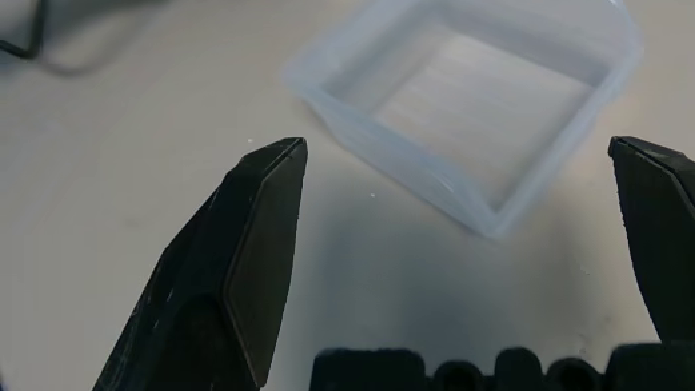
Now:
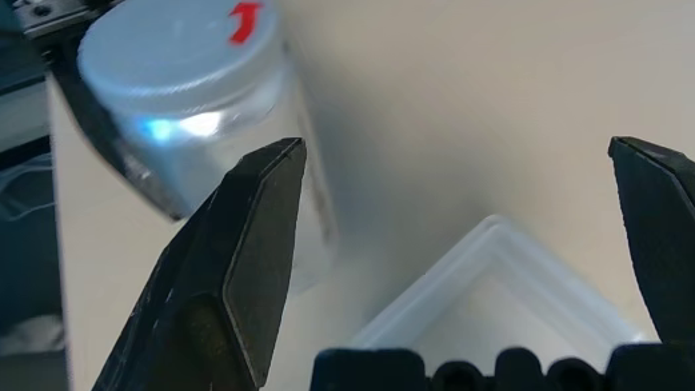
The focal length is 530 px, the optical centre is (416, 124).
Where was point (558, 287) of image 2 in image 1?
[511, 41]
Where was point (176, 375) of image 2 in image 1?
on the gripper
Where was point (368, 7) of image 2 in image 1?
out of view
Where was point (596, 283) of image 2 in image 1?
[547, 21]
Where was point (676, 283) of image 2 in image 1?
on the gripper
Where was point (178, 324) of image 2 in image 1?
on the gripper
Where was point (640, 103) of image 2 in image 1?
out of view
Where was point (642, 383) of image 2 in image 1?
on the gripper
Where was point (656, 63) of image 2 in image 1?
out of view
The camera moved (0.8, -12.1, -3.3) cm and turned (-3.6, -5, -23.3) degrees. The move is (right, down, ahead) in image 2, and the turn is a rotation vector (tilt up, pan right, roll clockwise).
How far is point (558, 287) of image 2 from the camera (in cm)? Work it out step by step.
Match in image 1: (511, 41)
Lens distortion: small
With the camera's turn undone = (511, 41) rotated by (3.6, 5, 23.3) degrees = (592, 61)
Shift in y = 61 − 287 = -226 px
Pixels from centre = 61 − 124 = -63 px
Depth = (focal length × move down − pixels from centre × move ahead) ÷ shift = (530 × (-12.1) − (-63) × (-3.3)) ÷ (-226) = (-6413 − 207.9) ÷ (-226) = -6620.9 ÷ (-226) = 29.3 cm
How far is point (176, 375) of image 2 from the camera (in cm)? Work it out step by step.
Match in image 1: it moves with the camera, so can't triangulate
Depth by eye ≈ 7.1 cm
